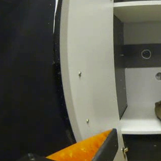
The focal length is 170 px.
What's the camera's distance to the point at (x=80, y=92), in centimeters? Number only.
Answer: 29.8
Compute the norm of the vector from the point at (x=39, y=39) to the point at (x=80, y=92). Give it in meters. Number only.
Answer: 0.847
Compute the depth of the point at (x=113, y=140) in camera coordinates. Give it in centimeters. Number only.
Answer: 15.1
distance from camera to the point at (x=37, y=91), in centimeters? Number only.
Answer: 105.3
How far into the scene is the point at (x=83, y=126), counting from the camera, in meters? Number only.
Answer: 0.296
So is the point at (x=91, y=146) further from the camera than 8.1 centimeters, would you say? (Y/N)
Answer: Y.
